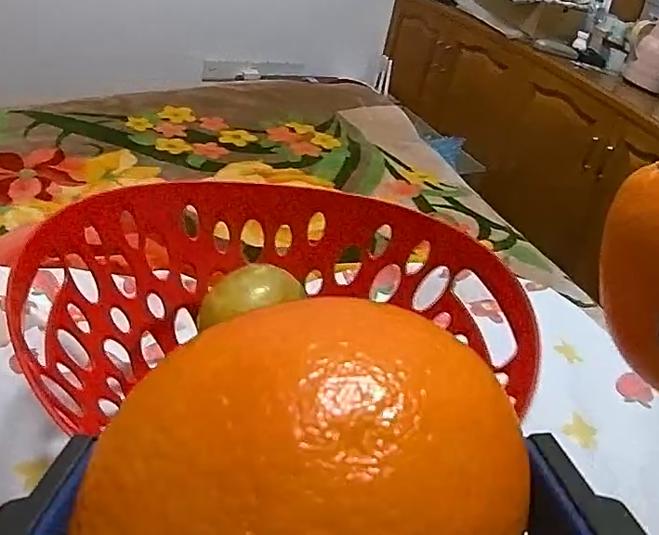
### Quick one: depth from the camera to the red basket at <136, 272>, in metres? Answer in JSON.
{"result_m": 0.314}

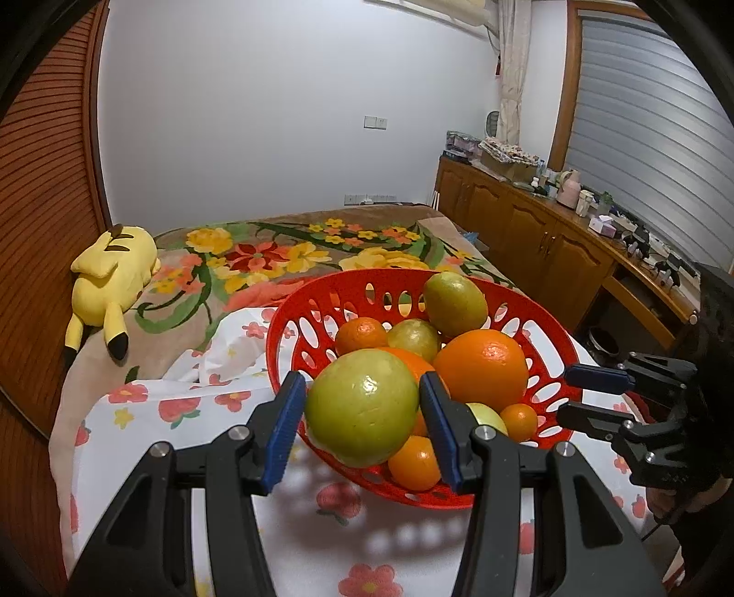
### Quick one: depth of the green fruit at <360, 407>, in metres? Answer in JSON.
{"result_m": 0.099}

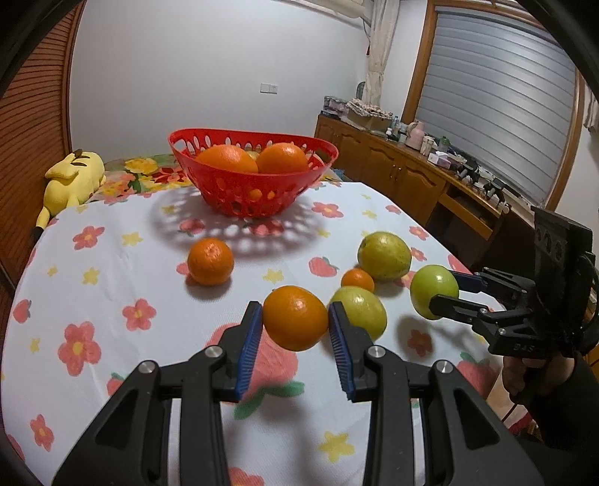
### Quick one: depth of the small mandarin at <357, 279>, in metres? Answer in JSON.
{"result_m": 0.224}

